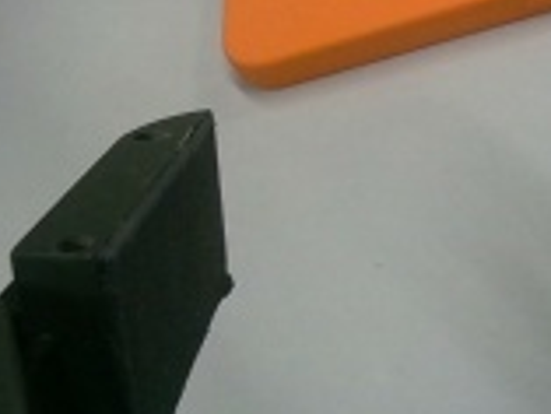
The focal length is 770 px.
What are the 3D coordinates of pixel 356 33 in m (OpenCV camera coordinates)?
(0.022, -0.046, 0.198)

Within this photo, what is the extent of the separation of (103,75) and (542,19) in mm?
137

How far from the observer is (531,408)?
0.14 meters

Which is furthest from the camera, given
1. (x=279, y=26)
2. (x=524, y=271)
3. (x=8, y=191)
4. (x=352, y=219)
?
(x=8, y=191)

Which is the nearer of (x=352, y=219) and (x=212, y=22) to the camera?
(x=352, y=219)

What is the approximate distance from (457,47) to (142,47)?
105 millimetres

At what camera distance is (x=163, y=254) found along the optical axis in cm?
8.5

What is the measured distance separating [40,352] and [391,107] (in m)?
0.14

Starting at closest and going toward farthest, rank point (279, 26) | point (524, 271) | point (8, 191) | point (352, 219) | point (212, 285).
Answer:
point (212, 285) < point (524, 271) < point (352, 219) < point (279, 26) < point (8, 191)

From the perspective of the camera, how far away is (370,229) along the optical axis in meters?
0.18

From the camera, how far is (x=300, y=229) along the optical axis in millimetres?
189

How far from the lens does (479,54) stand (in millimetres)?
192

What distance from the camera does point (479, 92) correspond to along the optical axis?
0.610ft

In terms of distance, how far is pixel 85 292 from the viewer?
0.238 feet

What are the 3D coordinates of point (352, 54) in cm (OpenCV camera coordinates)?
(2.1, -4.1, 20.2)

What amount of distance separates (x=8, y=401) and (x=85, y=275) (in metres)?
0.01

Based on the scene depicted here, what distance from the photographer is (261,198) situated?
0.20 m

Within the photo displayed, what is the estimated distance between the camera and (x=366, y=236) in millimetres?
180

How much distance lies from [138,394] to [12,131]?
195mm

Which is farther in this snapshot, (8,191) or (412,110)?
(8,191)

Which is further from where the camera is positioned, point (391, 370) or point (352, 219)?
point (352, 219)

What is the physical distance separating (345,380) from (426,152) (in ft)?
0.19

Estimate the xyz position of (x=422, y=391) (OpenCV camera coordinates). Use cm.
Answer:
(3.1, 3.8, 15.6)
